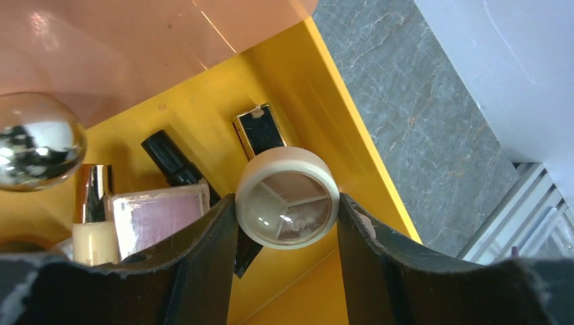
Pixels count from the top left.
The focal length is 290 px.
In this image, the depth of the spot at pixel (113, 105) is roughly 8.8 centimeters.
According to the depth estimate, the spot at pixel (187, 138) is 17.9 centimeters from the camera.
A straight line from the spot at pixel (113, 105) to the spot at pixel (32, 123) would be 2.8 centimeters long.
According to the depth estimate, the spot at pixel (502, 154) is 40.3 centimeters from the camera.
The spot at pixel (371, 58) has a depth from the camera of 33.9 centimeters.
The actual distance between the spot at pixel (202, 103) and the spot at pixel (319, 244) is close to 12.5 centimeters.
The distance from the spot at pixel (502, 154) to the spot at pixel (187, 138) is 42.2 centimeters.
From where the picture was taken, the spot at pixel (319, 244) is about 21.1 centimeters away.
